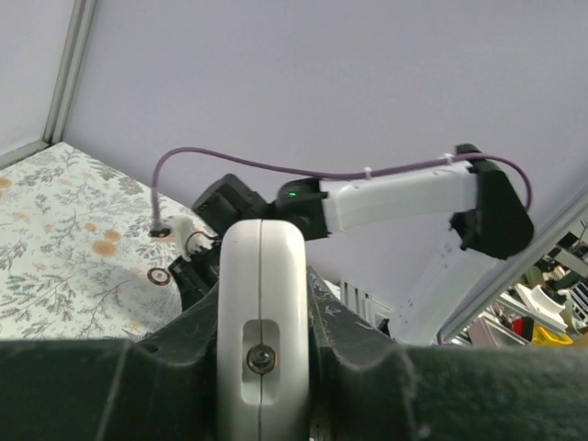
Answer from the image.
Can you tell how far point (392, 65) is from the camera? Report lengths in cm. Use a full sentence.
Point (392, 65) appears at a camera distance of 73.8 cm.
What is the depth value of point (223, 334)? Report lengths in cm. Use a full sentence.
Seen from the camera, point (223, 334) lies at a depth of 6.9 cm.
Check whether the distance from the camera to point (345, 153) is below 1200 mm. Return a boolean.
true
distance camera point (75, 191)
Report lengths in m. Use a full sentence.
Point (75, 191) lies at roughly 0.732 m from the camera.
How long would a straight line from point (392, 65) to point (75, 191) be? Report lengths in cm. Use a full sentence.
The Euclidean distance from point (392, 65) to point (75, 191) measures 64.0 cm.
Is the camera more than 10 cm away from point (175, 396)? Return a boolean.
false
